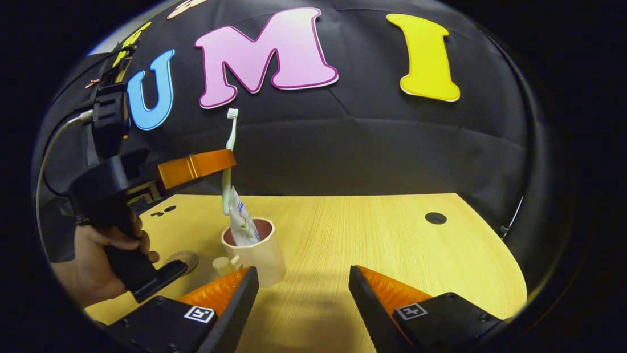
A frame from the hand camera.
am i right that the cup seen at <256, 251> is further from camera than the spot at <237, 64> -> No
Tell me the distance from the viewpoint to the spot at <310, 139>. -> I'd say 42.4 centimeters.
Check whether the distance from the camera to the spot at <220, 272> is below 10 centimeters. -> No
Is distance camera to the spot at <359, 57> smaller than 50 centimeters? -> Yes
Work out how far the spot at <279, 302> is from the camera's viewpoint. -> That's 17.8 centimeters.
